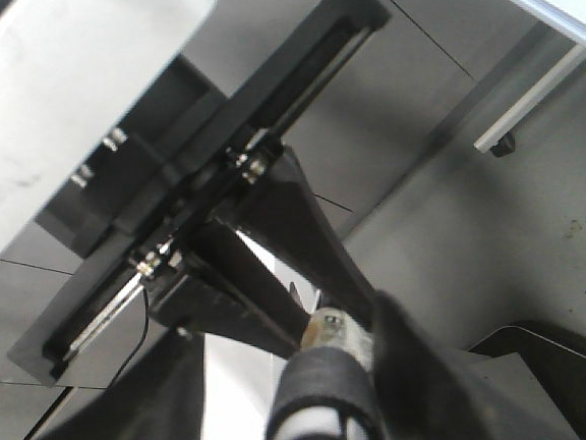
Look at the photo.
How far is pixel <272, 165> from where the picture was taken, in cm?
14.1 centimeters.
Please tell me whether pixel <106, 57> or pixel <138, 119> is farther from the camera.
Pixel <138, 119>.
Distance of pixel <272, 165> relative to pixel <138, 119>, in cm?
3.9 centimeters.
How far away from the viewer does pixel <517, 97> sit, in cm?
109.5 centimeters.
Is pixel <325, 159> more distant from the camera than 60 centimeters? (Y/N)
Y.
